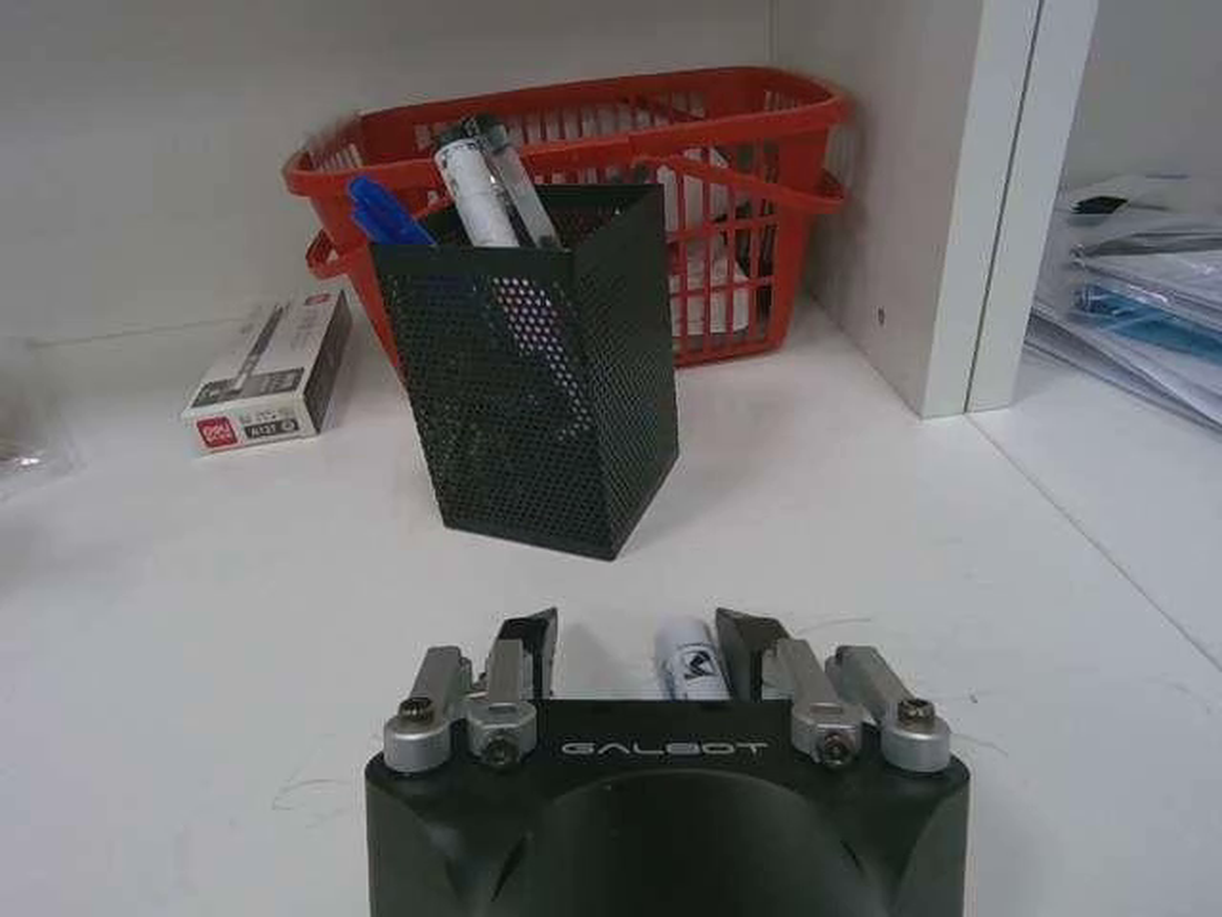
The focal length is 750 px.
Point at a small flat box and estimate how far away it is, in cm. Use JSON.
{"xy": [268, 365], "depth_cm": 37.6}
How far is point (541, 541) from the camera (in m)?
0.267
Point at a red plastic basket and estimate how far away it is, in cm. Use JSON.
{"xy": [734, 182], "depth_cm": 30.2}
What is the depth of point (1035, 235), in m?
0.272
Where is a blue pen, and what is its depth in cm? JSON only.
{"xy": [390, 209], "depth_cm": 22.1}
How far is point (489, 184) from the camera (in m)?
0.253
